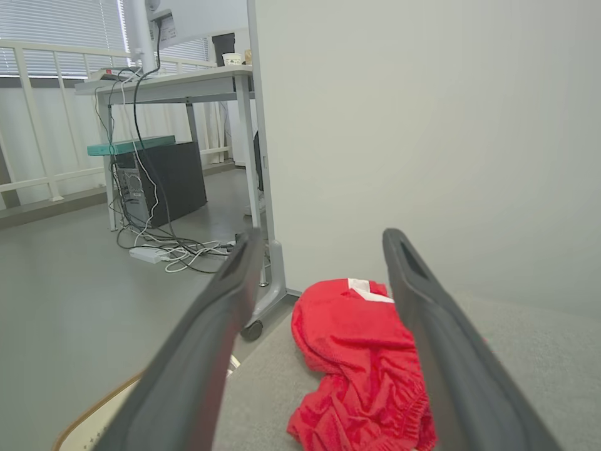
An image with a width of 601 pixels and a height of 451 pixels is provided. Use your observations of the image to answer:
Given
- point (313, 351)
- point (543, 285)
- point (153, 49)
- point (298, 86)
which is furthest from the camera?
point (153, 49)

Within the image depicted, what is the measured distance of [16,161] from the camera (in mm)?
2289

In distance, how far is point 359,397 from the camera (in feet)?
0.840

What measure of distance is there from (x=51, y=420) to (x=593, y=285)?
128.2cm

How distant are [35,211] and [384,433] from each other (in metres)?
2.967

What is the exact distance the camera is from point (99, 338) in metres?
1.065

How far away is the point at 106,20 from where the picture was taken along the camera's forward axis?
7.767ft

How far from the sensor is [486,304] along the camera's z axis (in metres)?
0.411

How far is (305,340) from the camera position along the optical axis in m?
0.335

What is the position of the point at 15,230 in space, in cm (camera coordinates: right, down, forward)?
(-208.3, 3.4, 236.7)

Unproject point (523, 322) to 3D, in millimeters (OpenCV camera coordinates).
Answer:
(285, 126, 361)

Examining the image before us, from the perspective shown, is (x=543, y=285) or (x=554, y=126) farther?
(x=543, y=285)

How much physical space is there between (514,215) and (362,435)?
576mm

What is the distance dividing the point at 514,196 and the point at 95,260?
1.856 m

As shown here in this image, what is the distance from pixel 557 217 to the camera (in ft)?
1.806

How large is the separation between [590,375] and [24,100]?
3.152 m

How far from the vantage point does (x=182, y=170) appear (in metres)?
1.943

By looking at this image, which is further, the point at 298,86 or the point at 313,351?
the point at 298,86

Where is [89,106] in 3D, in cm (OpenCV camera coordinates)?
(-163.2, -92.1, 245.9)

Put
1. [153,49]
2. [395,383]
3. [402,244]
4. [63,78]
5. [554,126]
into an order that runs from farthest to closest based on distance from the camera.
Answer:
1. [63,78]
2. [153,49]
3. [554,126]
4. [395,383]
5. [402,244]

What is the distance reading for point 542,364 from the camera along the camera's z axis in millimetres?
291

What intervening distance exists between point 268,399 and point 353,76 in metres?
0.656

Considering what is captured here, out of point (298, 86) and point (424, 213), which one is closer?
point (424, 213)
